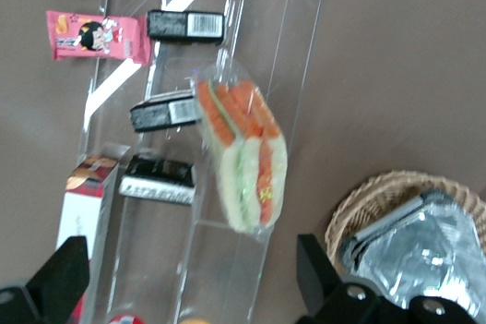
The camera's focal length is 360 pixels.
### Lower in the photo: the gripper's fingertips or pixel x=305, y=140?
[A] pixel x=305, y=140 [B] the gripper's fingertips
B

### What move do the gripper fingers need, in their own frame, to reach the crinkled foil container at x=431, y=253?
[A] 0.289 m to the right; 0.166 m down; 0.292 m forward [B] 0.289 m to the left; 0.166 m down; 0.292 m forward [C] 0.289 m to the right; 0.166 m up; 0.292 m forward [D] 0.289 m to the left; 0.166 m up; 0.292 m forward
A

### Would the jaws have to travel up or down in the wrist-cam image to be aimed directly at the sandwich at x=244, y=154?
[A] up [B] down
A

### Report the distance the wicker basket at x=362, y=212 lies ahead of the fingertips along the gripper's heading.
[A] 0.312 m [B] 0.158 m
A

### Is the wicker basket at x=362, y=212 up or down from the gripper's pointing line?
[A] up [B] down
B

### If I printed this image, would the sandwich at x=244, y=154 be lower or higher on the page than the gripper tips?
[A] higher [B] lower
A

